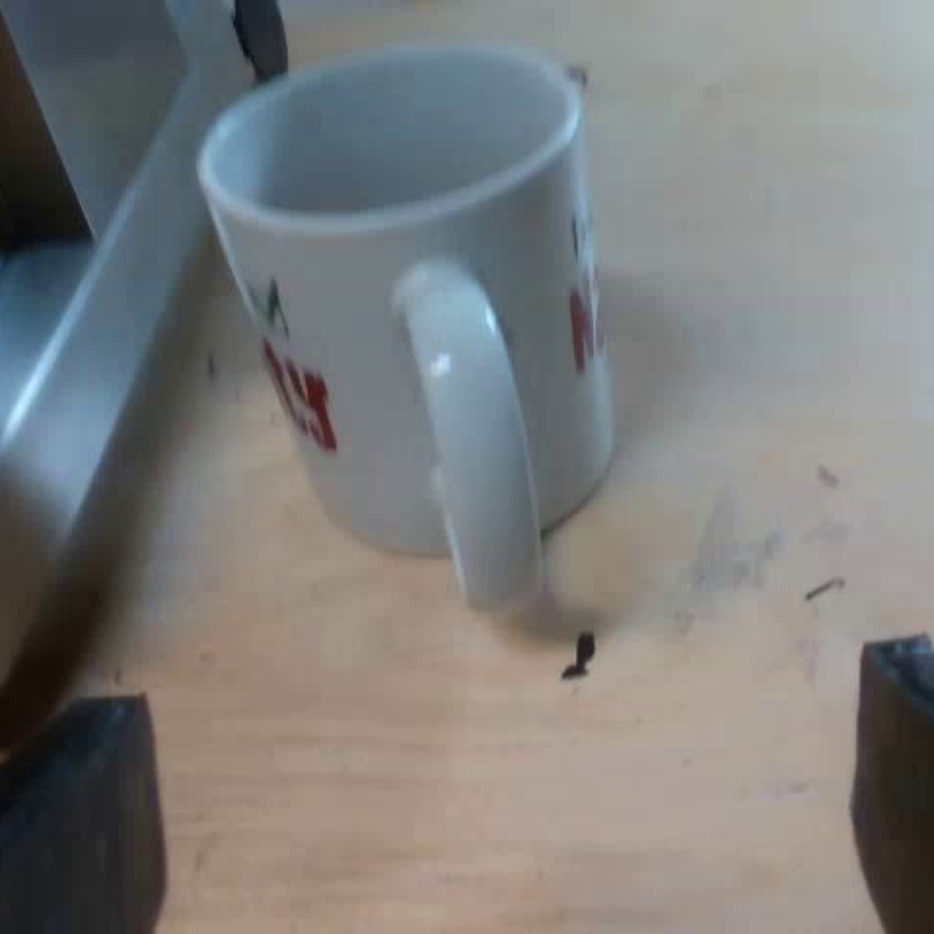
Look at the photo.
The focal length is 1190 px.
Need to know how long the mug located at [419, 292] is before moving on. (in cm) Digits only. 11.8
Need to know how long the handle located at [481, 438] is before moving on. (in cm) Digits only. 6.9
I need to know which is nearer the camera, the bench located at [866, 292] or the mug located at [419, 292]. mug
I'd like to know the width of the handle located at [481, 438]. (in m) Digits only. 0.017
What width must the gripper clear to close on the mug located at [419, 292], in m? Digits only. 0.075
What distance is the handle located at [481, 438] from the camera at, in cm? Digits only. 21.3
